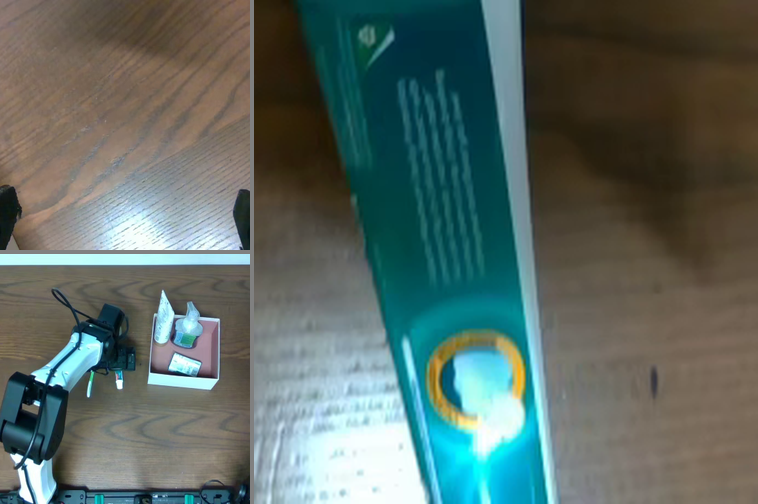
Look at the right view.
Straight-line distance, the teal toothpaste tube at (446, 248) to the spot at pixel (717, 55) (cm)? Return JSON.
=> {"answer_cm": 5.7}
Estimate depth: the spot at pixel (590, 481). Use cm. Return JSON.
=> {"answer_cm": 13.5}
I want to know how far the teal toothpaste tube at (446, 248) is from the camera. Use cm. Return JSON.
=> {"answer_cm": 9.9}
What is the depth value of the spot at pixel (496, 463) (cm)? Return JSON.
=> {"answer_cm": 10.7}
